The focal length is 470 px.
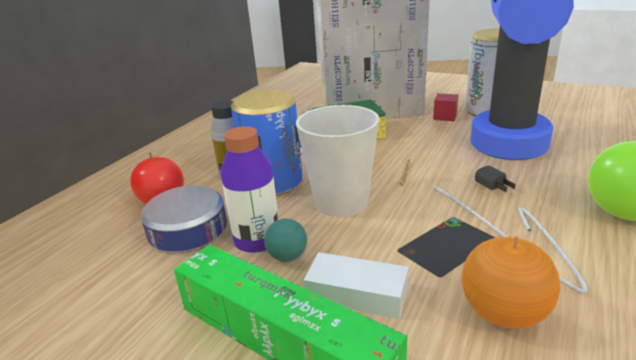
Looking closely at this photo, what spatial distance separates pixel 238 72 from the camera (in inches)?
43.55

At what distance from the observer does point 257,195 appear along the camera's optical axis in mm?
440

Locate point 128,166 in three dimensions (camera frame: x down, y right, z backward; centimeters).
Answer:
(-2.0, -26.6, -66.3)

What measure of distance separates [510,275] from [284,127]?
28.8cm

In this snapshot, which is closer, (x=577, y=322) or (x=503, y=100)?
(x=577, y=322)

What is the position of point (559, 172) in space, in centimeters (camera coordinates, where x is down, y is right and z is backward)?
(-0.9, 29.1, -56.6)

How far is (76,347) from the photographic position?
37.6 centimetres

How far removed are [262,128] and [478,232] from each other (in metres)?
0.25

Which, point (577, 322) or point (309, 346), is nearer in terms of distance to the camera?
point (309, 346)

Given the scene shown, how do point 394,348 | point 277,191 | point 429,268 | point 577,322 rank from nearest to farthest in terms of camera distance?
point 394,348
point 577,322
point 429,268
point 277,191

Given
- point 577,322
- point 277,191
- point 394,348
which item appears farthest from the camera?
point 277,191

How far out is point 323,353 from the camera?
0.992ft

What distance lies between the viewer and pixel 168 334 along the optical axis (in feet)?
1.25

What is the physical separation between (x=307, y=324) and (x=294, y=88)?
658 millimetres

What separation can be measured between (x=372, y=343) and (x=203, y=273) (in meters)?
0.15

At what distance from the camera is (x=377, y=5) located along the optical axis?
0.67 meters

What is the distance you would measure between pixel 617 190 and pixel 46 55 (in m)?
0.76

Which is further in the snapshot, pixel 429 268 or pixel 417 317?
pixel 429 268

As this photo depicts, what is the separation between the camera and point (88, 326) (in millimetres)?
396

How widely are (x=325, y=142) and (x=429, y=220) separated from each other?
0.14 metres

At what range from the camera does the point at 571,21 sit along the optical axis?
171.4 cm

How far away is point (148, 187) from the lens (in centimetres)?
52.6

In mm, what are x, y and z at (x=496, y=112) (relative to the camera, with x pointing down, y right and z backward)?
(-87, 230, -605)
